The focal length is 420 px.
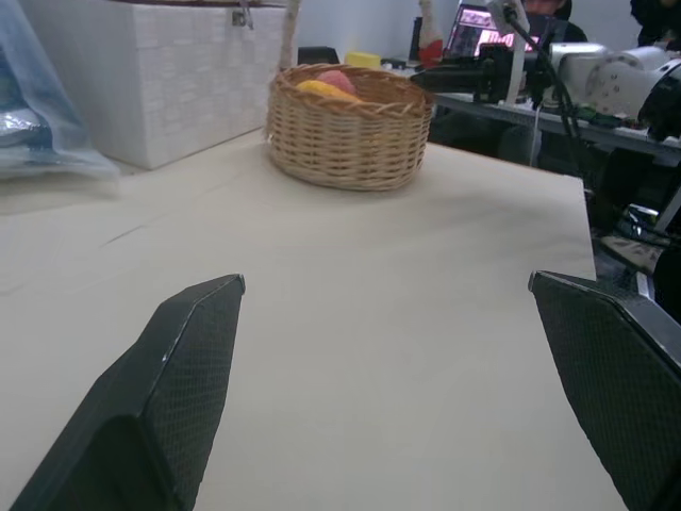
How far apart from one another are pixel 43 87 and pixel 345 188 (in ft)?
0.980

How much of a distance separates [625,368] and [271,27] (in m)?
0.548

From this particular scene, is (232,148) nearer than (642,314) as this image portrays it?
No

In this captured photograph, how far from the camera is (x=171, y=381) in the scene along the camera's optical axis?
0.063 metres

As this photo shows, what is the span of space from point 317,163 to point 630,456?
0.409 m

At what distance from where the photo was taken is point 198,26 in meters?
0.422

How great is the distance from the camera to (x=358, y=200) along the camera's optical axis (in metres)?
0.437

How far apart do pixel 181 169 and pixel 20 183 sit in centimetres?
14.3

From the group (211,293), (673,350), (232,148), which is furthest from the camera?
(232,148)

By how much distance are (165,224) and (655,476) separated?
0.357 metres

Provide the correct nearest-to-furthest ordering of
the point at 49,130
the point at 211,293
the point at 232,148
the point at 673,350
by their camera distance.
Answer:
the point at 673,350 < the point at 211,293 < the point at 49,130 < the point at 232,148

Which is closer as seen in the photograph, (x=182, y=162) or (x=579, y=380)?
(x=579, y=380)

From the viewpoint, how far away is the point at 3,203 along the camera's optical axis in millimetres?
345

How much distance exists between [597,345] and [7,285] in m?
0.325

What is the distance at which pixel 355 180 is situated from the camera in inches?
17.69

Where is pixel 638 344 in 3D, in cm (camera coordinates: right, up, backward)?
(4.7, -1.4, -6.6)

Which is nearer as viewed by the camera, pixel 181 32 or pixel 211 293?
pixel 211 293

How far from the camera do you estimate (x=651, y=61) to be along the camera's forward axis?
38.7 centimetres

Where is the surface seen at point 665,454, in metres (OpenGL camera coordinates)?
(0.047, -0.029, -0.060)

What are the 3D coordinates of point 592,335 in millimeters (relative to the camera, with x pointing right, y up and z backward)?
(47, -15, -77)

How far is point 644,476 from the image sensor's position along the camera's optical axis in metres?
0.064

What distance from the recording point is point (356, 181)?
1.477 feet

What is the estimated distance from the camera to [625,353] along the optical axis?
0.068 meters
